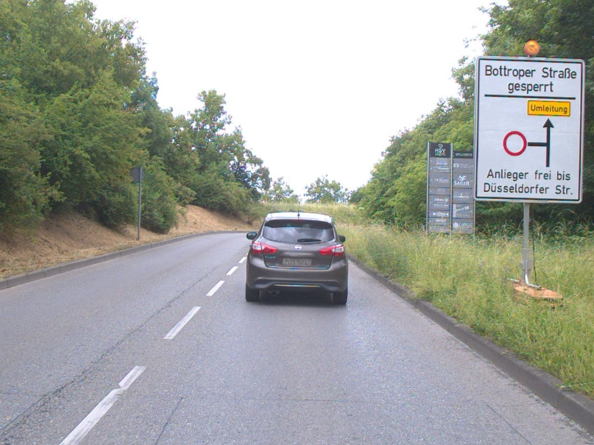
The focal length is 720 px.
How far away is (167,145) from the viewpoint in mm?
49562

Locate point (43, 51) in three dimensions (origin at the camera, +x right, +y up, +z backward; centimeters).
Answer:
(-809, 520, -2280)

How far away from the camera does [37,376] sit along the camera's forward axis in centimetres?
659

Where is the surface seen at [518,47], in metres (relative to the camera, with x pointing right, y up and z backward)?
(5.90, 4.44, -19.21)

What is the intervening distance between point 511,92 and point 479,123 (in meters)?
0.64

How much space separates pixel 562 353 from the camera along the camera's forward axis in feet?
21.2

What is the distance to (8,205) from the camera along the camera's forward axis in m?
18.7

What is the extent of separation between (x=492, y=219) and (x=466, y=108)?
404 inches

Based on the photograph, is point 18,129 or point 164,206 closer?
point 18,129

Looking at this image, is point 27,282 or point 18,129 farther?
point 18,129

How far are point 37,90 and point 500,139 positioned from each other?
18453mm

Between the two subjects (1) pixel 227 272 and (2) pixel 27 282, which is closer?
(2) pixel 27 282

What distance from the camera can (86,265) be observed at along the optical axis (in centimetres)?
1802

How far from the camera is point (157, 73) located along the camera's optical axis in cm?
4510

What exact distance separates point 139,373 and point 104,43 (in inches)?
781

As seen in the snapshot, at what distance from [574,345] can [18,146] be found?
1519cm

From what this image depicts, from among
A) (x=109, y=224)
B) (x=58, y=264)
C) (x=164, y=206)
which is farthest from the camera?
(x=164, y=206)

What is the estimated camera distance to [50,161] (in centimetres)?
2174

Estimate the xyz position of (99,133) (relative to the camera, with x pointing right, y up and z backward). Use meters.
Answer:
(-6.63, 2.86, -24.04)

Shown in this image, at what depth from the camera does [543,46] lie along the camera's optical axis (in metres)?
22.3

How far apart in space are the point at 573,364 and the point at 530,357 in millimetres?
985

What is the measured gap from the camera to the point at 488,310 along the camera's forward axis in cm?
861

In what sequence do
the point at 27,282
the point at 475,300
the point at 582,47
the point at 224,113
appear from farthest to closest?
the point at 224,113 > the point at 582,47 > the point at 27,282 > the point at 475,300
